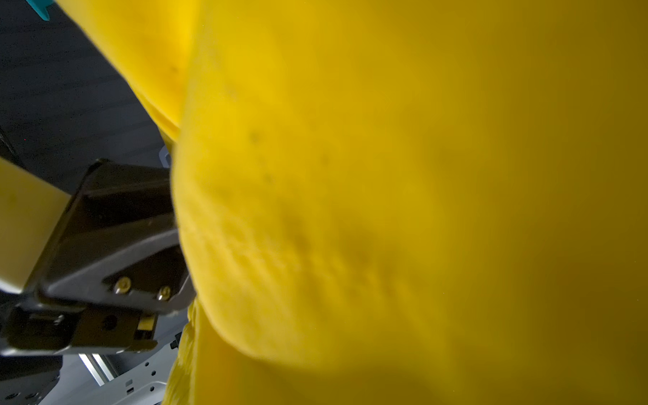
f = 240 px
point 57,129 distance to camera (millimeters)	515
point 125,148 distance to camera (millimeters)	580
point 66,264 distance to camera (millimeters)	92
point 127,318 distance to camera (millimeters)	108
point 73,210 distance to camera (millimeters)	112
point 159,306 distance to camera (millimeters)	109
